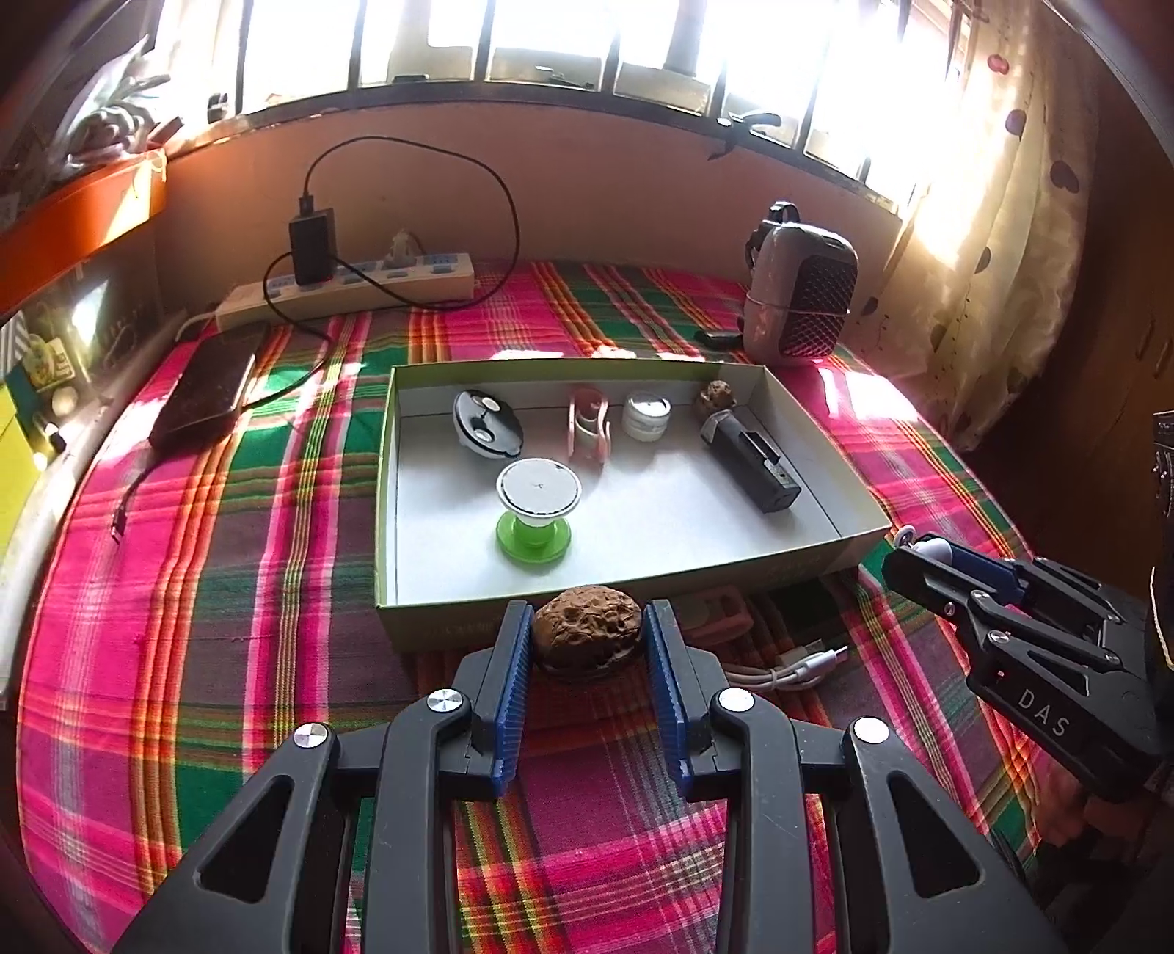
Now determine: the power strip or the box at <662, 521>, which is farther from the camera?
Answer:
The power strip.
Now determine: the phone at <202, 409> or the brown wrinkled walnut at <588, 630>, which is farther from the camera?
Answer:
The phone.
In the real world, how wide is the brown wrinkled walnut at <588, 630> (mm)?
Answer:
27 mm.
